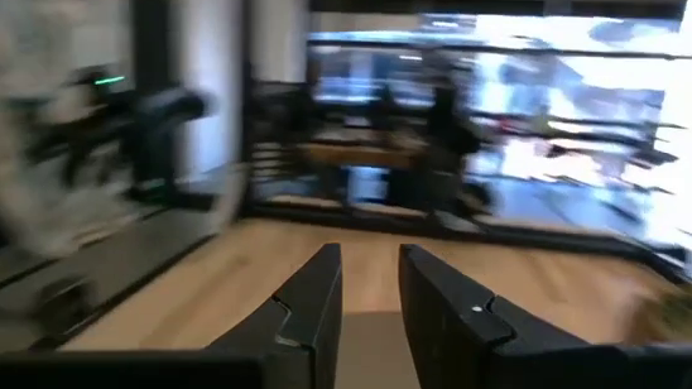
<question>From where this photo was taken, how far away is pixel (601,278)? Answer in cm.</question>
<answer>The depth is 62.6 centimeters.</answer>
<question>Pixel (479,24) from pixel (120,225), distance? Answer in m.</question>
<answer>Best guess: 3.618 meters.</answer>
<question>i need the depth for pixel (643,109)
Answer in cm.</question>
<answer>Pixel (643,109) sits about 353.2 centimeters away.</answer>
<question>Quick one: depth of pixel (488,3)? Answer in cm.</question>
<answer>I'd estimate 358.5 centimeters.</answer>
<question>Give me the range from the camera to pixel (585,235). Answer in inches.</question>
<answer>30.5 inches from the camera.</answer>
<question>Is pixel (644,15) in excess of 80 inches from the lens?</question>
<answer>Yes.</answer>
